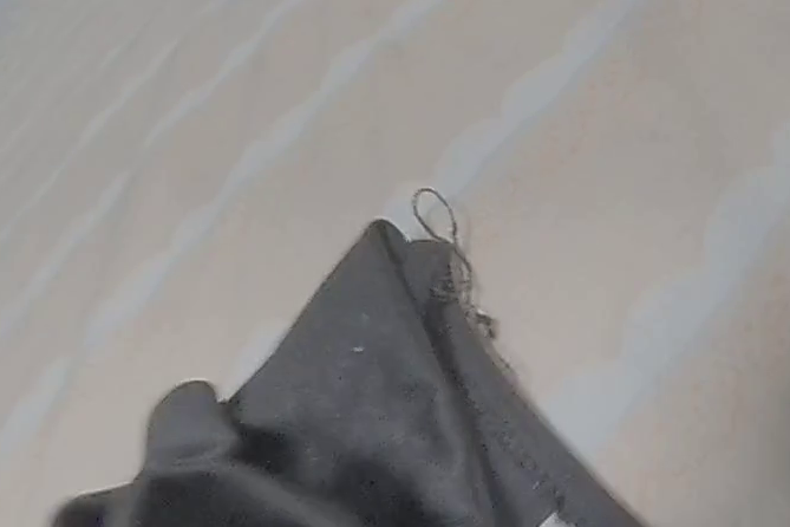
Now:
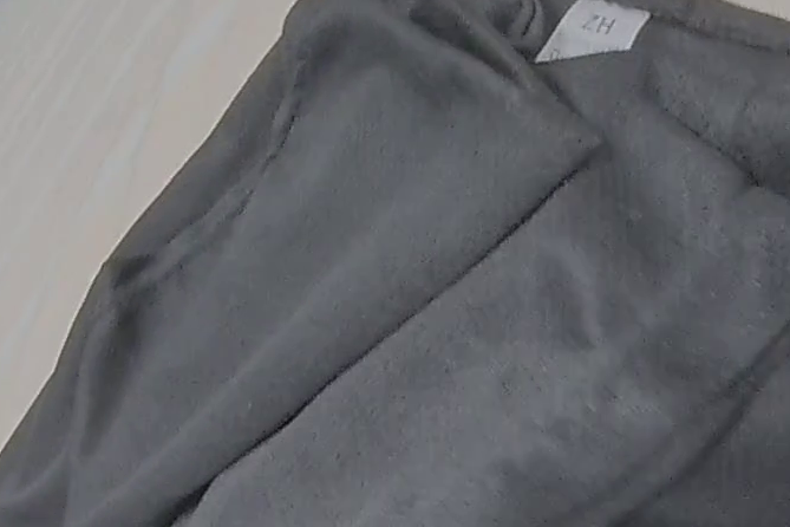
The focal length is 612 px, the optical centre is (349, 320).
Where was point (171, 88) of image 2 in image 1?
[93, 351]
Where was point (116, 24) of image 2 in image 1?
[45, 203]
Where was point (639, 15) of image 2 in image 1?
out of view
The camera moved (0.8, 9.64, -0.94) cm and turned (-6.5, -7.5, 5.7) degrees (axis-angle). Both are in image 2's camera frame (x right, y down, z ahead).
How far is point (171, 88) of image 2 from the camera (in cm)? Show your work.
Same point in image 1: (93, 351)
Lens distortion: too large to triangulate
Estimated depth ≈ 25.6 cm
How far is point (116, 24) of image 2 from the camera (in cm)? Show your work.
Same point in image 1: (45, 203)
Lens distortion: too large to triangulate
Estimated depth ≈ 34.9 cm
